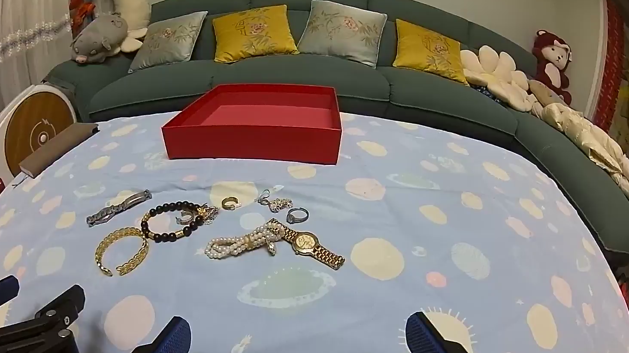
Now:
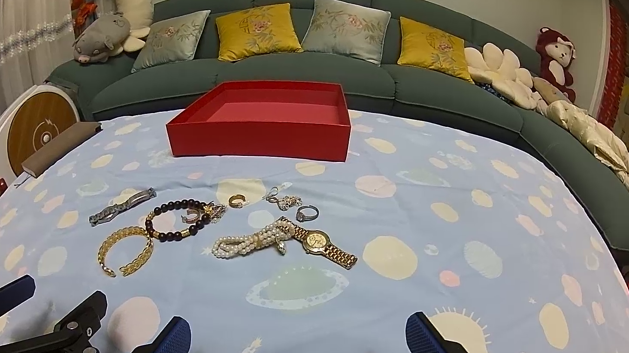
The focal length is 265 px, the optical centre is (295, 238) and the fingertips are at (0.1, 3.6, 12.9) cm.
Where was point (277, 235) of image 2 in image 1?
[267, 237]
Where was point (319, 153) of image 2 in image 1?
[311, 156]
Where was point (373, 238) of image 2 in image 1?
[361, 239]
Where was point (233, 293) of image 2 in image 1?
[225, 292]
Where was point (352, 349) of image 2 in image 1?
[339, 347]
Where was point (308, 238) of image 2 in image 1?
[297, 239]
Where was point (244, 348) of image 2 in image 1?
[234, 345]
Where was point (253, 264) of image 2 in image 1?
[244, 264]
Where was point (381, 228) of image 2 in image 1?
[369, 231]
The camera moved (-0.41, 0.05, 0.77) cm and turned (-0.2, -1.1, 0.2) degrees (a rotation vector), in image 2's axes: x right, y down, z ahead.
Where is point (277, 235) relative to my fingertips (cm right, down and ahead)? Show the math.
In image 1: (267, 237)
Lens distortion: small
Corrected for the turn = (267, 237) rotated by (0.2, 1.1, -0.2) degrees = (272, 236)
Parallax in x = 272 - 277 = -5 px, too small to triangulate
Depth by eye ~ 21.5 cm
Right of the camera = (x - centre x) * depth / focal length = (277 - 295) * 21.5 / 265 = -1.5 cm
Down from the camera = (y - centre y) * depth / focal length = (235 - 238) * 21.5 / 265 = -0.2 cm
Offset = (right, down, depth) - fingertips = (-1.5, -0.2, 21.5) - (0.1, 3.6, 12.9) = (-1.6, -3.8, 8.6) cm
Between the fingers? no
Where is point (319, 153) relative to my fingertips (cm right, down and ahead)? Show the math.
In image 1: (311, 156)
Lens distortion: small
Corrected for the turn = (311, 156) rotated by (0.2, 1.1, -0.2) degrees = (316, 155)
Parallax in x = 316 - 319 = -3 px, too small to triangulate
Depth by eye ~ 31.2 cm
Right of the camera ~ 2.9 cm
Down from the camera ~ -10.5 cm
Offset = (right, down, depth) - fingertips = (2.9, -10.5, 31.2) - (0.1, 3.6, 12.9) = (2.8, -14.1, 18.3) cm
Between the fingers? no
